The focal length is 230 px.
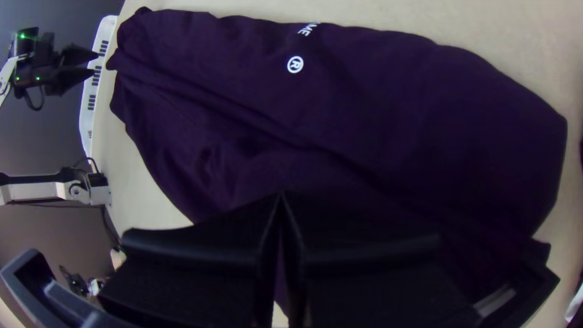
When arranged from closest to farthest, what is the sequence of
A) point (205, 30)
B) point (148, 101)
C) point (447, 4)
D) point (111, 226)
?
point (447, 4) < point (205, 30) < point (148, 101) < point (111, 226)

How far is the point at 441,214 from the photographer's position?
4.34 inches

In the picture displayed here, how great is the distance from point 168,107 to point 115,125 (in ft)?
1.007

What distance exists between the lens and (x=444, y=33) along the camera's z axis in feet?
0.336

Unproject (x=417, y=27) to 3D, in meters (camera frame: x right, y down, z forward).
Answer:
(0.083, -0.085, 0.111)

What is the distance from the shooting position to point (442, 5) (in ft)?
0.321

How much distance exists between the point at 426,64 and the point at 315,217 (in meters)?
0.095

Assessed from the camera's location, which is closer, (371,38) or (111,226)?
(371,38)

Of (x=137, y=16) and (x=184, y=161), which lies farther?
(x=137, y=16)

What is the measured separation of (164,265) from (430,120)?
0.122 metres

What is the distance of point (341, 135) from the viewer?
12.2cm

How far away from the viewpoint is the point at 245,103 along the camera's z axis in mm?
154

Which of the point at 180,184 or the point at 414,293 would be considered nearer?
the point at 414,293

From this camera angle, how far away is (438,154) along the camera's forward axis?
103 millimetres

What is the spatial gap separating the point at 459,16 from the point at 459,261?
156 millimetres

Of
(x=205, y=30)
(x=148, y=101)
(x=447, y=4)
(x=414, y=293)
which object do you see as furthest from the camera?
(x=148, y=101)

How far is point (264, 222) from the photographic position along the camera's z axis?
0.066m

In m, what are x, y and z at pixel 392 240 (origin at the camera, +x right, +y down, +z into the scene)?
(0.021, 0.016, 0.043)

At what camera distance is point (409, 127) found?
4.14 inches

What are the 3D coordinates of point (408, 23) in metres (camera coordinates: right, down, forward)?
(0.078, -0.089, 0.113)

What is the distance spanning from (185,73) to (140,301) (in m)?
0.207

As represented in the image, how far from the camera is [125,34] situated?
265 mm
